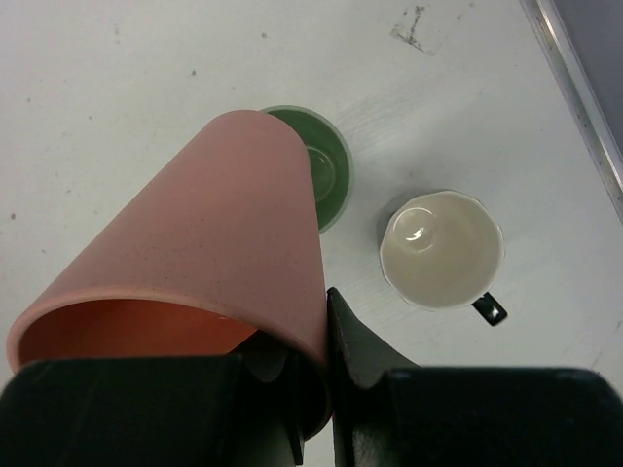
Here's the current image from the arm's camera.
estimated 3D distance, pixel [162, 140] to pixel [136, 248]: 323 millimeters
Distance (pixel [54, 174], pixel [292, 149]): 346 millimeters
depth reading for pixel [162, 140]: 375 millimeters
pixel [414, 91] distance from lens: 350 millimeters
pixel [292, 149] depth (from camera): 162 millimeters
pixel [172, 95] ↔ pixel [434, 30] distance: 251 millimeters
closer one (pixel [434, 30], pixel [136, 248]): pixel [136, 248]
